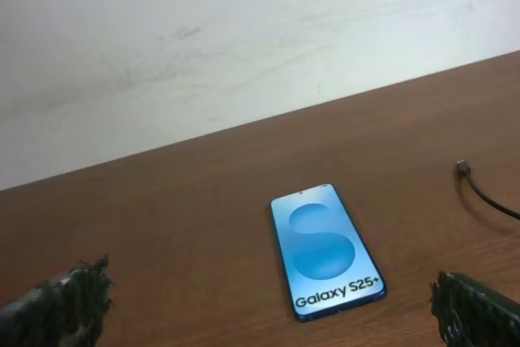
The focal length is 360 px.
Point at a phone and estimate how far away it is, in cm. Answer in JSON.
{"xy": [334, 277], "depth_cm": 29.7}
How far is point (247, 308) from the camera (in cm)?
29.9
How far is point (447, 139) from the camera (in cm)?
44.4
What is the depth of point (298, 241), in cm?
34.2
